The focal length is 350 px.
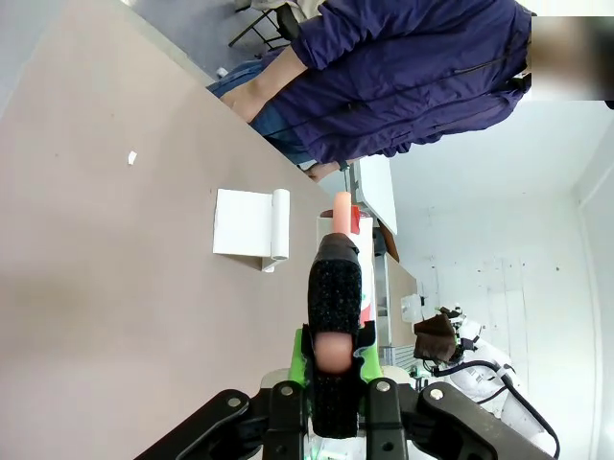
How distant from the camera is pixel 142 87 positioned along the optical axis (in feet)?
1.302

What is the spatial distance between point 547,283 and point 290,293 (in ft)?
11.403

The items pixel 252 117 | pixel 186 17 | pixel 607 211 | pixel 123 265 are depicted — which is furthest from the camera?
pixel 607 211

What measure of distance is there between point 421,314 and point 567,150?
6.628 ft

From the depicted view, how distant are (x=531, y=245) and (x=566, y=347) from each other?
116.6 cm

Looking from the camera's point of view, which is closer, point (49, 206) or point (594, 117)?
point (49, 206)

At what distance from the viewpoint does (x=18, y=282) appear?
232 millimetres

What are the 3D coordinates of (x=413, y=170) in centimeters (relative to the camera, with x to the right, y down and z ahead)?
(100.9, -61.2, 314.2)

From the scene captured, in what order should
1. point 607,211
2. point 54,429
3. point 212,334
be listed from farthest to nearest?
point 607,211, point 212,334, point 54,429

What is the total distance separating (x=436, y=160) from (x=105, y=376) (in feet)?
10.147

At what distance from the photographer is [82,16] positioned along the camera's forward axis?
301mm

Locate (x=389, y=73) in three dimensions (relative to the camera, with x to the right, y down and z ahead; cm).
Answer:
(17.0, -33.6, 65.6)

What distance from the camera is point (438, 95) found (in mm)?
683

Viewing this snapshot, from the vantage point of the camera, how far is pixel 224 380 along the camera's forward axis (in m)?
0.464

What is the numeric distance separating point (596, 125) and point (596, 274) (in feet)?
5.064

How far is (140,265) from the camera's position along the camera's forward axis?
1.217ft

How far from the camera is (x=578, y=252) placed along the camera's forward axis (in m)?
2.890

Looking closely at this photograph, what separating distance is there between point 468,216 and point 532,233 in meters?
0.767

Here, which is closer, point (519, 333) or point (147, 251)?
point (147, 251)

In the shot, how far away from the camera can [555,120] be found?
216.9cm

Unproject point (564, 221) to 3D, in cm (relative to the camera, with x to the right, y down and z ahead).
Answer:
(278.0, -13.9, 302.5)

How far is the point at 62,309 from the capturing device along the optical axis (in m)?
0.271

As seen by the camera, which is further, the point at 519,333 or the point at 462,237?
the point at 462,237
